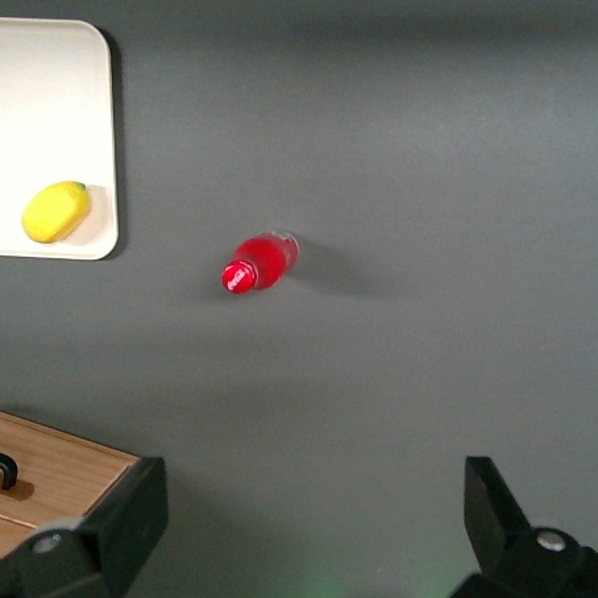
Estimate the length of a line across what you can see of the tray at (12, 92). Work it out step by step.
Actual span ≈ 27.2 cm
Edges: (16, 19), (16, 256)
Apparent span = 256 - 19 = 237 px
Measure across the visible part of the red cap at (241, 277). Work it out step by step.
Actual span ≈ 2.9 cm
Edges: (221, 277), (256, 277)
Apparent span = 256 - 221 = 35 px
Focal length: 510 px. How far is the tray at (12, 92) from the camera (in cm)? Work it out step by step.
Distance from the camera = focal length × actual span / apparent span = 510 × 27.2 / 237 = 58.5 cm
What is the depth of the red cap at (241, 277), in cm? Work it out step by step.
Distance from the camera = focal length × actual span / apparent span = 510 × 2.9 / 35 = 42.3 cm
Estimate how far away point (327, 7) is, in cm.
55.5
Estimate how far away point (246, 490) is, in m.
0.674
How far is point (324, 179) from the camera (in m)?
0.591
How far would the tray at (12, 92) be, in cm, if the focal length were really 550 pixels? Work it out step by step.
Distance from the camera = focal length × actual span / apparent span = 550 × 27.2 / 237 = 63.1 cm
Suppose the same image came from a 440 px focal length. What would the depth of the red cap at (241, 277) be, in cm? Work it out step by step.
Distance from the camera = focal length × actual span / apparent span = 440 × 2.9 / 35 = 36.5 cm
